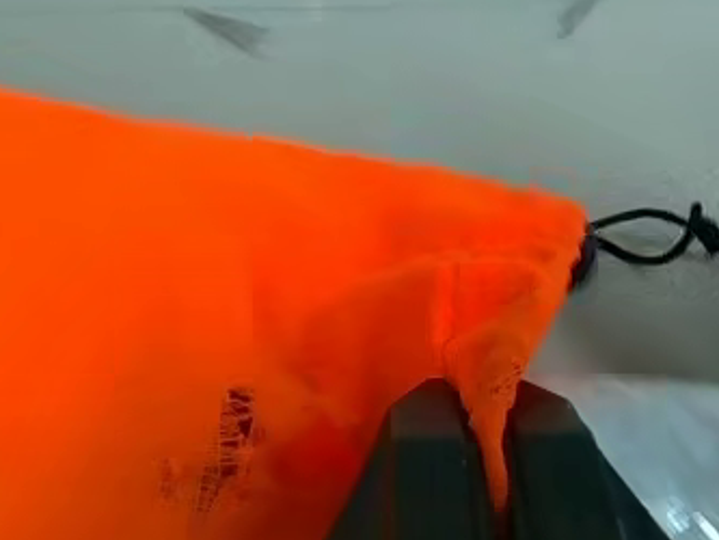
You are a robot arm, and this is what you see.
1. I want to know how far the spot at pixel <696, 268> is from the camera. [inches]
8.7
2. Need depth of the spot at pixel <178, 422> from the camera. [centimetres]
11.2
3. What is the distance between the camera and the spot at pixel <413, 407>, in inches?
3.2
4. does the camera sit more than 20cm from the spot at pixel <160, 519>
No
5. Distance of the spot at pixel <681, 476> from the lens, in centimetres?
11.1
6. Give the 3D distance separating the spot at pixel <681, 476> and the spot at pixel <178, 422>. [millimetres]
67
